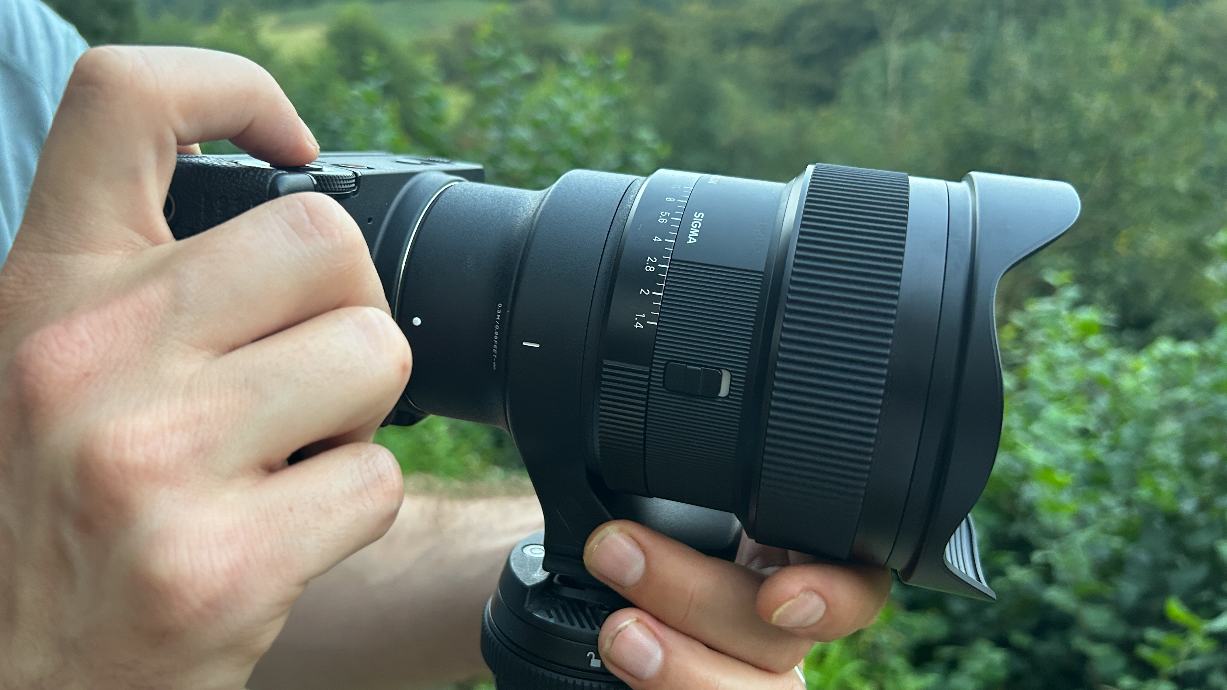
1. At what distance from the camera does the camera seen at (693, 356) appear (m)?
The camera is 0.298 meters from the camera seen at (693, 356).
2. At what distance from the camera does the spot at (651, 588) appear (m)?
The camera is 0.315 meters from the spot at (651, 588).
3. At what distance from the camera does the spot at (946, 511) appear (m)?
The camera is 0.287 meters from the spot at (946, 511).
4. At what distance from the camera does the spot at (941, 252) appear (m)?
The camera is 0.291 meters from the spot at (941, 252).
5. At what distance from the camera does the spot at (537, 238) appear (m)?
The camera is 0.316 meters from the spot at (537, 238).
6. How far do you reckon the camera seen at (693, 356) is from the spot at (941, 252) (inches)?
2.6 inches
